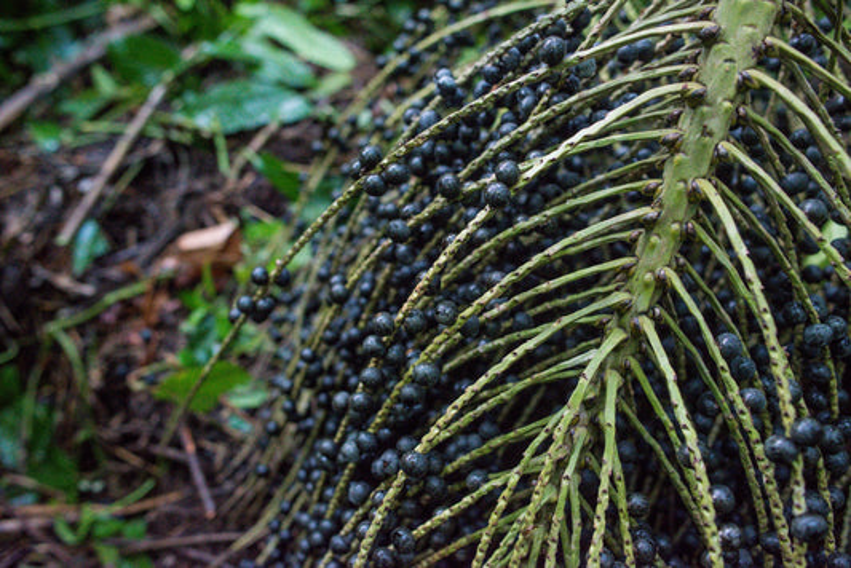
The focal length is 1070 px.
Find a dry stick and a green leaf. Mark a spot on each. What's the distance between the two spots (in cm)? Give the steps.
Dry stick: pixel (120, 152), depth ≈ 83.0 cm
Green leaf: pixel (243, 106), depth ≈ 80.3 cm
Gap in the image plane ≈ 10.5 cm
Depth gap = 83.0 - 80.3 = 2.7 cm
Total distance = √(gap in the image plane² + depth gap²) = √(10.5² + 2.7²) = 10.8 cm
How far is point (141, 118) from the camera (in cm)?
83.8
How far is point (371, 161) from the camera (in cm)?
54.0
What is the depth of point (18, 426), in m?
0.744
